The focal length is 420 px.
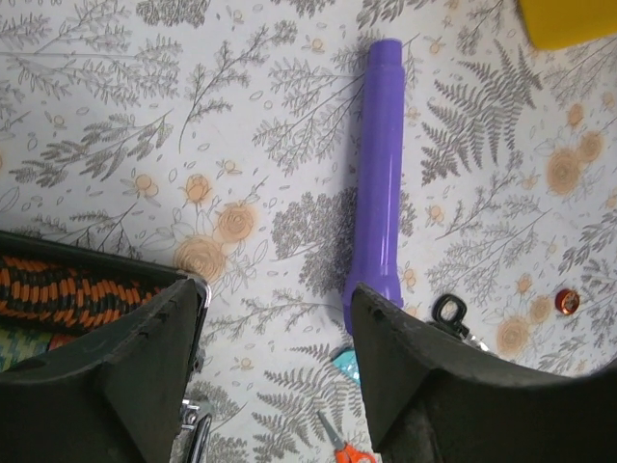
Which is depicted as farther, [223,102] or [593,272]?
[593,272]

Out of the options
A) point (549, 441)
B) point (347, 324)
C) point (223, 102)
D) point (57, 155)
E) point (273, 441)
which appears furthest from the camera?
point (273, 441)

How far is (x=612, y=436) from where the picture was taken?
0.125 ft

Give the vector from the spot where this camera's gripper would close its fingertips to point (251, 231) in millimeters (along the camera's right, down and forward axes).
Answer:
(-32, -20, 175)

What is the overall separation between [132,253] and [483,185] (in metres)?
0.314

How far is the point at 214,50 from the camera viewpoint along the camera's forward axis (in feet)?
0.975

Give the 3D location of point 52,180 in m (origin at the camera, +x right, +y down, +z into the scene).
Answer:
(-0.175, -0.035, 0.269)

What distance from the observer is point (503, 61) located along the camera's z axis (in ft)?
1.275

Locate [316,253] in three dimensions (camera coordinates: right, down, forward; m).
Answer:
(0.006, 0.018, 0.346)

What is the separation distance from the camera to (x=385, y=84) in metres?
0.318

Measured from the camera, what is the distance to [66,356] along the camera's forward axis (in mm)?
76

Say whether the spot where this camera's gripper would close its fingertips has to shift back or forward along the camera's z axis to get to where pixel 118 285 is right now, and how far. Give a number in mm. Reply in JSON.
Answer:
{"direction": "forward", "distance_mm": 112}

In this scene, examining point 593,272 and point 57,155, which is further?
point 593,272

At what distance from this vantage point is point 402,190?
36.8 centimetres

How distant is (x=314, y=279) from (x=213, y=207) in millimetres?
103

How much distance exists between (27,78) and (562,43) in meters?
0.428

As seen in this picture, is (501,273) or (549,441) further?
(501,273)

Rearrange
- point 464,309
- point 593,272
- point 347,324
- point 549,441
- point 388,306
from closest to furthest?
point 549,441, point 388,306, point 347,324, point 464,309, point 593,272

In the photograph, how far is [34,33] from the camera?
0.837 feet

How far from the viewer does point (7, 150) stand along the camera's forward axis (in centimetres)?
25.7

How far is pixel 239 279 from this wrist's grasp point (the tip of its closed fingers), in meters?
0.182

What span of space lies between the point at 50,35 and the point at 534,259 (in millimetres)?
461

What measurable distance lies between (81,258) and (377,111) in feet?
0.767

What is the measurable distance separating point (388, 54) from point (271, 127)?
10.3 cm

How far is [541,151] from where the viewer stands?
418 mm

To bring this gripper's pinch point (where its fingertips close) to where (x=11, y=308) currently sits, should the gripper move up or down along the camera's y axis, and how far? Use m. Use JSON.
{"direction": "down", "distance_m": 0.027}

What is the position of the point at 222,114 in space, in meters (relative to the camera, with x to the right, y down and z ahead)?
(-0.065, -0.087, 0.305)
